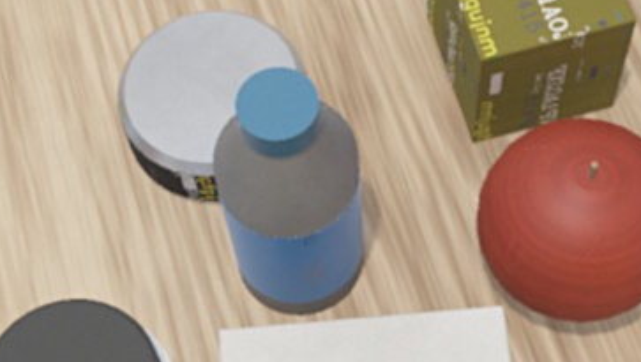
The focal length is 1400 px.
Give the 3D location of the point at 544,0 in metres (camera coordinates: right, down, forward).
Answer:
(0.092, -0.074, 0.584)

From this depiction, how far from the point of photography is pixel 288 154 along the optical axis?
0.50 meters

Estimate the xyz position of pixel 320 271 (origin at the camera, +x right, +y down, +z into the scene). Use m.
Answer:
(0.000, 0.036, 0.565)

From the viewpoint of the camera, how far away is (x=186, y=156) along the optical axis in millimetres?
601

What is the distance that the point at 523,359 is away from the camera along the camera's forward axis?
0.59 metres

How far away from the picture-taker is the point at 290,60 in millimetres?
620

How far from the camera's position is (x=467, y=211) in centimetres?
62.2

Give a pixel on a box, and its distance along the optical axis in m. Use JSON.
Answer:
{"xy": [527, 13], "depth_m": 0.581}

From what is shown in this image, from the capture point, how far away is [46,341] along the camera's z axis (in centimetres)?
47.9

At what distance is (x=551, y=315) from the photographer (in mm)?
563

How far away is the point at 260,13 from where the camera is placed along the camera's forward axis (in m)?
0.68

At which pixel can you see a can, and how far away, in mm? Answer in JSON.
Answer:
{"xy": [193, 92], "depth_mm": 616}
